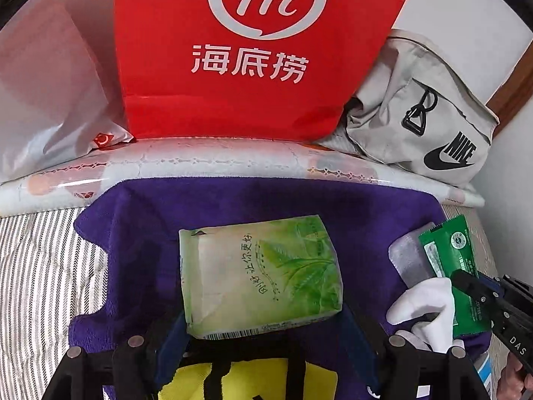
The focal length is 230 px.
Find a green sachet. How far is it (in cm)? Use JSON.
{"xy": [454, 252], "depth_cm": 16.0}
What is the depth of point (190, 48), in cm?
12.9
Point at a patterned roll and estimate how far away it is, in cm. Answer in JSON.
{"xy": [213, 157], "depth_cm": 16.6}
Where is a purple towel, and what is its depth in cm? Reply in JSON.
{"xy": [149, 236], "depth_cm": 14.3}
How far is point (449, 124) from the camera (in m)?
0.20
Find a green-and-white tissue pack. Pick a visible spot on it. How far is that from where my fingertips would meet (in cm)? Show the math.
Where the fingertips would meet: pixel (265, 294), depth ≈ 13.1 cm
Green-and-white tissue pack: pixel (262, 274), depth ≈ 10.2 cm
Ahead = object depth − fingertip depth = 10.2 − 13.1 = -2.9 cm
Right of the fingertips ≈ -0.1 cm
Down from the fingertips ≈ -1.7 cm
Straight-line distance = √(ahead² + right² + down²) = √((-2.9)² + (-0.1)² + (-1.7)²) = 3.4 cm
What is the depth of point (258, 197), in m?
0.17
